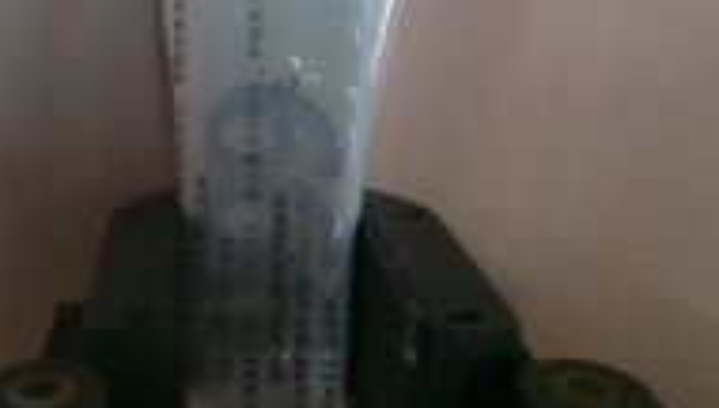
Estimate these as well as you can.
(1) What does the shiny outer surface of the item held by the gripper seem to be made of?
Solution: Plastic
(2) Is the point at (54, 232) nearer to the point the photo was taken from than the point at (486, 375)?
Solution: No
(3) Find out if the point at (338, 28) is farther than 20 cm from the camera
Solution: No
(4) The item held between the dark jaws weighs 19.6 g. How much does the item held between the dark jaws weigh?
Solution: The held item weighs 19.6 g.
(5) How far from the camera would you say the white tube at (278, 209) is? Give it in cm.
Solution: Roughly 9.1 cm
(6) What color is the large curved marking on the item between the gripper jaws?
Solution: Pale blue
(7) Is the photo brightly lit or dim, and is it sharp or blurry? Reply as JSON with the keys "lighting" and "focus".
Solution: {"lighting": "dim", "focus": "blurry"}
